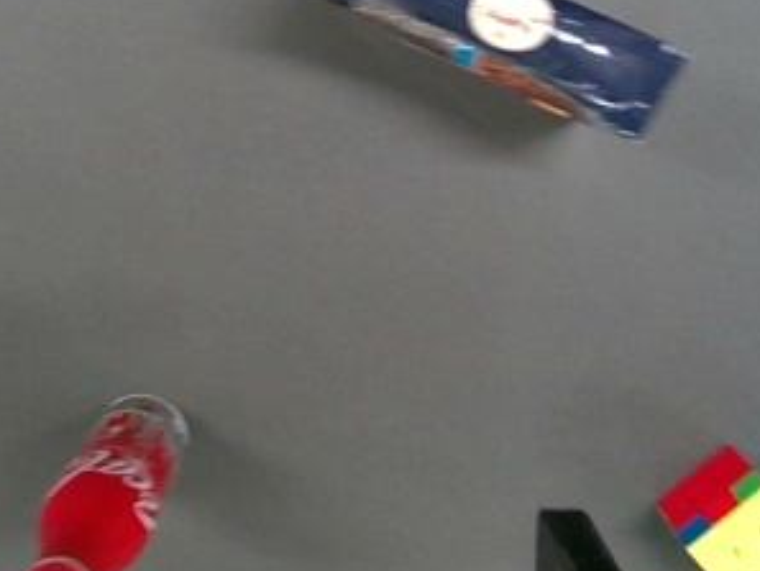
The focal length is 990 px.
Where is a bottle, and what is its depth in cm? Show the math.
Location: (101, 510)
Edges: (51, 488), (141, 551)
Size in pixels = √((141 − 51)² + (551 − 488)²) = 110 px
Real size ≈ 5.1 cm
Distance = focal length × real size ÷ size in pixels = 990 × 5.1 ÷ 110 = 45.9 cm
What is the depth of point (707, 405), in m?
0.56
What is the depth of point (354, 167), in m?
0.55
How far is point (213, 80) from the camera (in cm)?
54.6
